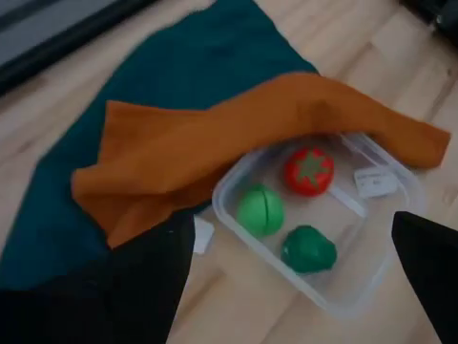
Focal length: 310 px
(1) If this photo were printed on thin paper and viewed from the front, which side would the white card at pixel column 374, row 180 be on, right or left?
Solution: Right
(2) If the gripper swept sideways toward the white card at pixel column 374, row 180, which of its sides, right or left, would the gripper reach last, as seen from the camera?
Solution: Right
